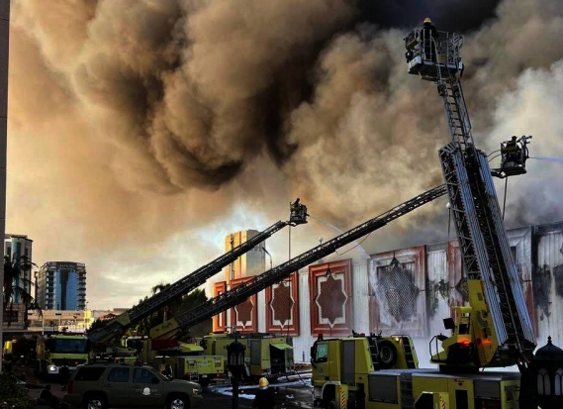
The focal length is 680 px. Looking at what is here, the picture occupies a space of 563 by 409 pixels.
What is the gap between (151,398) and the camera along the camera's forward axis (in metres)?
20.4

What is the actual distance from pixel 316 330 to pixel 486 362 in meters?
30.2

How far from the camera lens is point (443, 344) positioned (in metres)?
16.1

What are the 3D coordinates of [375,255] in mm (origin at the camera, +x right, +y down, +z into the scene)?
(5438, 2977, 39246)

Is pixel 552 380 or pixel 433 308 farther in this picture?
pixel 433 308

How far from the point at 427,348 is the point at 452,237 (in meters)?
7.21

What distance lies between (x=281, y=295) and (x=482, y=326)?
35.1 m

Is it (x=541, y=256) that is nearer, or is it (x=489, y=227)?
(x=489, y=227)

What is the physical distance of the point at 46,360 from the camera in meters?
36.3

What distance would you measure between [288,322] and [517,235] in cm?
2198

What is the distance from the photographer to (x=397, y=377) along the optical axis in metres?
16.3

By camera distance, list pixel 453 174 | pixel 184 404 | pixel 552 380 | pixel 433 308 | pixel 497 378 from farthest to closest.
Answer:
1. pixel 433 308
2. pixel 184 404
3. pixel 453 174
4. pixel 497 378
5. pixel 552 380

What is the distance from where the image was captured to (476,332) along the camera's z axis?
15.3m

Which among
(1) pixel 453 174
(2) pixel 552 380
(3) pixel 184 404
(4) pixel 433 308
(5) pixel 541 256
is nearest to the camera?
(2) pixel 552 380

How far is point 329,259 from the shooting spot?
46.4 meters

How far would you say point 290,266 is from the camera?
30951 millimetres

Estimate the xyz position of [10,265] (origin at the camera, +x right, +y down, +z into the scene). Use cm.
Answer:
(-2580, 584, 6480)

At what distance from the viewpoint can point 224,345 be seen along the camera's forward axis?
34551mm

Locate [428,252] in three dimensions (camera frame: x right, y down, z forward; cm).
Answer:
(764, 246, 3514)

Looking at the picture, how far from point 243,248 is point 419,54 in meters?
19.5

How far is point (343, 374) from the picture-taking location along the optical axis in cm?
1882

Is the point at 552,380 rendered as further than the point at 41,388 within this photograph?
No

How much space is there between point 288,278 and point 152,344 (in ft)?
53.1
